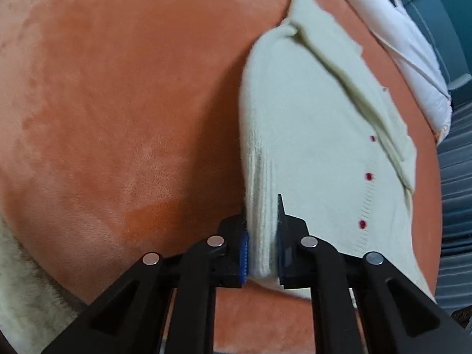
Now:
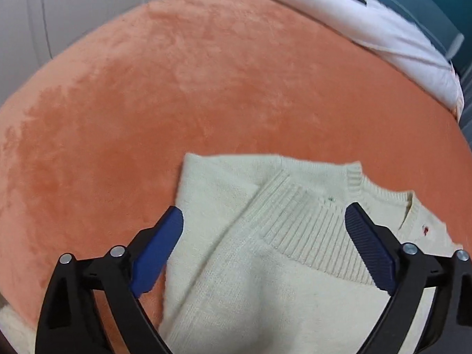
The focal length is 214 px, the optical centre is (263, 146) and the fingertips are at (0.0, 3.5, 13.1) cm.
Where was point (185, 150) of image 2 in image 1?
[229, 38]
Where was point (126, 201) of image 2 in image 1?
[164, 57]
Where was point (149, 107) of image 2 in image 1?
out of view
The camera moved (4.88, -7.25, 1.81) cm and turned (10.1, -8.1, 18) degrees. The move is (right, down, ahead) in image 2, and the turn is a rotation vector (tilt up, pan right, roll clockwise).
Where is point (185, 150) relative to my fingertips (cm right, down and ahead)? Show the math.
Same point in image 1: (229, 38)
Lens distortion: too large to triangulate
Depth ≈ 22.1 cm
Right of the camera ≈ -8.4 cm
Down from the camera ≈ 0.4 cm
Offset = (right, down, depth) − fingertips = (-8.4, 0.4, 22.1) − (0.0, 3.5, 13.1) = (-8.4, -3.1, 9.0) cm
If I closed now, would that point be between the fingertips? no
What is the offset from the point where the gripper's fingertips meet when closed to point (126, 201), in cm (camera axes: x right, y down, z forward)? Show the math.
Same point in image 1: (164, 57)
Lens distortion: too large to triangulate
Depth ≈ 16.3 cm
Right of the camera ≈ -12.6 cm
Down from the camera ≈ 5.1 cm
Offset = (right, down, depth) − fingertips = (-12.6, 5.1, 16.3) − (0.0, 3.5, 13.1) = (-12.6, 1.6, 3.2) cm
If I closed now, would that point be between the fingertips? no
